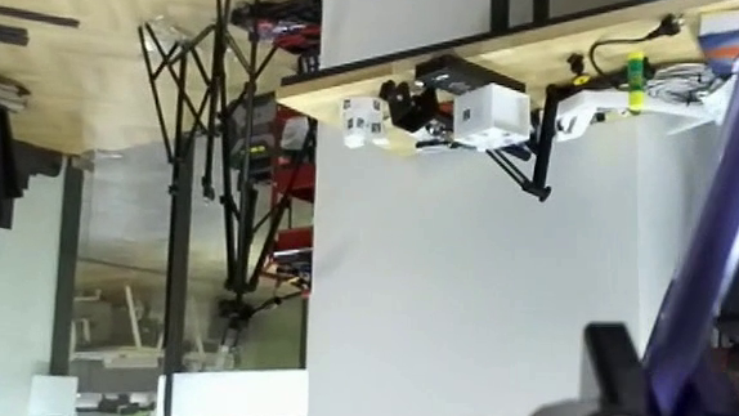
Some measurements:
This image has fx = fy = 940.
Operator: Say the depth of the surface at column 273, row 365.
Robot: About 4.05 m from the camera.
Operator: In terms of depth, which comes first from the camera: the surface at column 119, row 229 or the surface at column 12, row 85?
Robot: Looks like the surface at column 12, row 85.
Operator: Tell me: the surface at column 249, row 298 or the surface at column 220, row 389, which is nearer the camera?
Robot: The surface at column 249, row 298, by the look of it.
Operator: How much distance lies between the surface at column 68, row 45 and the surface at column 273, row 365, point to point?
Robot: Somewhere around 1.48 m.
